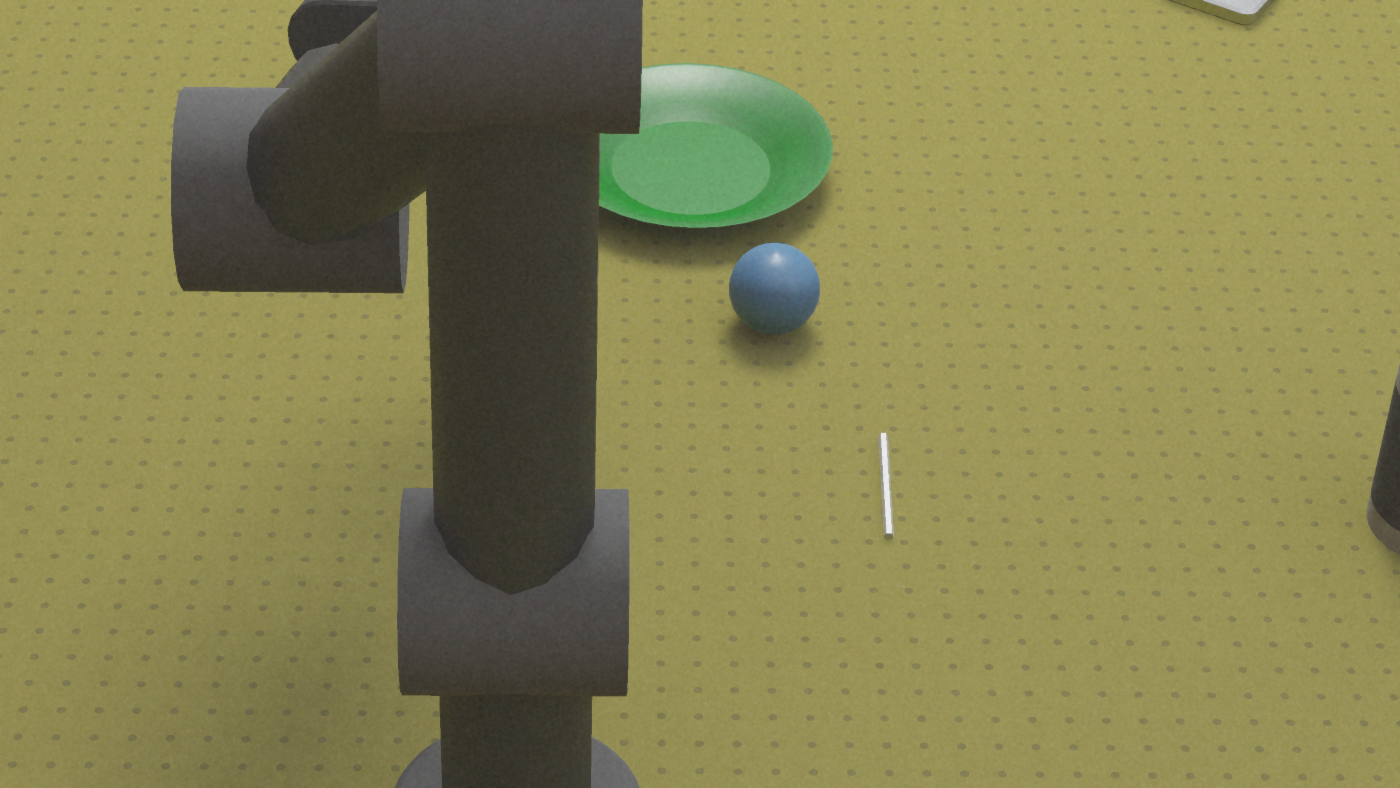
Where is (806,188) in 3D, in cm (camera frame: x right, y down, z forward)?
(6.4, -12.3, 188.3)

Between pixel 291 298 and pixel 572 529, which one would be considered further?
pixel 291 298

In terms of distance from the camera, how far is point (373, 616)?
1621 millimetres

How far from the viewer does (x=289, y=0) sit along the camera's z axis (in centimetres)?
206.0

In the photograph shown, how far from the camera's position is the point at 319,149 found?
130.7cm

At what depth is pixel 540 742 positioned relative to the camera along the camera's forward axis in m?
1.404

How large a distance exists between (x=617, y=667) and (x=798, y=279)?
0.467m

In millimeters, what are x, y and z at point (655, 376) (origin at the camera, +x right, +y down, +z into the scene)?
(-25, -10, 1777)

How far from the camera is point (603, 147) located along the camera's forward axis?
193.3 centimetres

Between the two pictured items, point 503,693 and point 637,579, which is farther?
point 637,579

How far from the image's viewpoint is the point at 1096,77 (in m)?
2.022

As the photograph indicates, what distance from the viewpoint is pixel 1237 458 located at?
5.704 ft

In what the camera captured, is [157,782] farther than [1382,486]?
No

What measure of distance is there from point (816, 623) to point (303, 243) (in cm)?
38.7

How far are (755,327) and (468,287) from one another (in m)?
0.549

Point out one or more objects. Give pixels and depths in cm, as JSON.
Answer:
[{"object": "plate", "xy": [713, 149], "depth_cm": 194.0}]

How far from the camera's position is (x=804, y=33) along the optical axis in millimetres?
2050

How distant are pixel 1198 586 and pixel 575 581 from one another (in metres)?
0.445
